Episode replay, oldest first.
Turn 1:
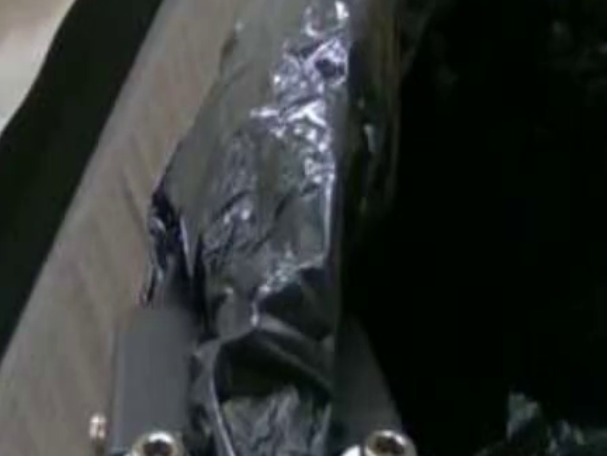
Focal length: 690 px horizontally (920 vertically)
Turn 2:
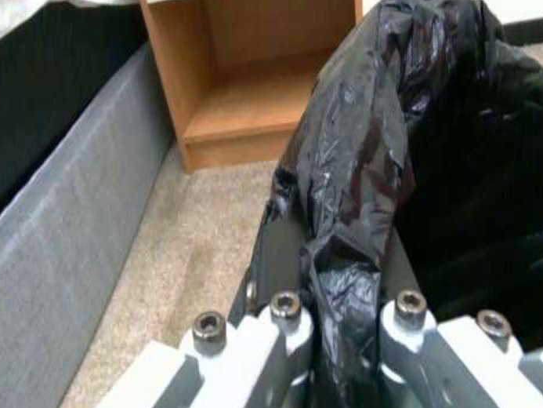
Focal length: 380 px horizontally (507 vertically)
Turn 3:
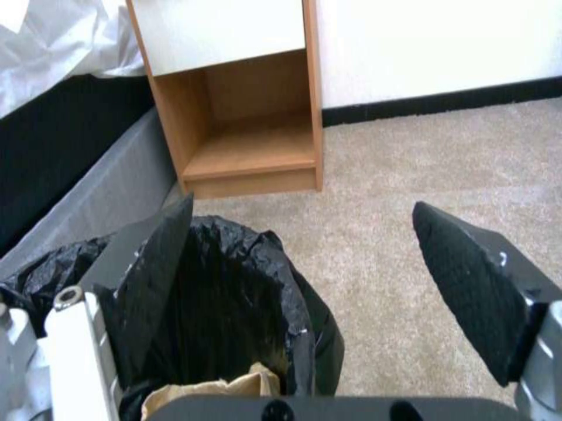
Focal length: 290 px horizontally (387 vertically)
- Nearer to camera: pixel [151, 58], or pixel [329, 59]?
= pixel [151, 58]
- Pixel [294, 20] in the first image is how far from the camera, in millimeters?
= 129
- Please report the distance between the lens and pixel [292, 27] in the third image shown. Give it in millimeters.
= 593
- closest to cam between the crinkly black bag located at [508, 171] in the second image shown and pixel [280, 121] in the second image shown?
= crinkly black bag located at [508, 171] in the second image shown
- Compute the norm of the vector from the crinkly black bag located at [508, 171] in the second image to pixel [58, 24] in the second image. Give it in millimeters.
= 665
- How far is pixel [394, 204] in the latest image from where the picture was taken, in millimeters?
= 674
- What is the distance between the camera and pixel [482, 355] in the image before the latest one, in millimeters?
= 72
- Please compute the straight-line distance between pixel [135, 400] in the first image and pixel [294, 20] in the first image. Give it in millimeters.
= 60
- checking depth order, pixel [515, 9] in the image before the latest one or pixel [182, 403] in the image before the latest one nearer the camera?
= pixel [182, 403] in the image before the latest one
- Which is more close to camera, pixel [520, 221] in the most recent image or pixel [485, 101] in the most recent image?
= pixel [520, 221] in the most recent image
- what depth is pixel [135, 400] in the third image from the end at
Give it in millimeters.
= 103
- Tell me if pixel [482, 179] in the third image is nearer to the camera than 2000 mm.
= yep
